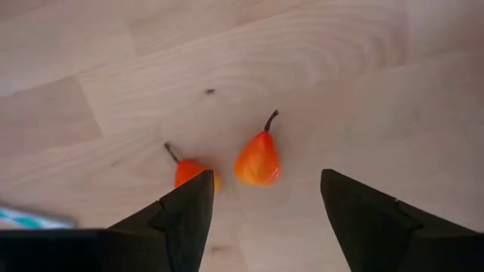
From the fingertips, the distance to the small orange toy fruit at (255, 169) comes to 5.0 centimetres.
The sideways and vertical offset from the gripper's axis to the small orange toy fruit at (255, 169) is 0.2 centimetres left and 2.0 centimetres down.
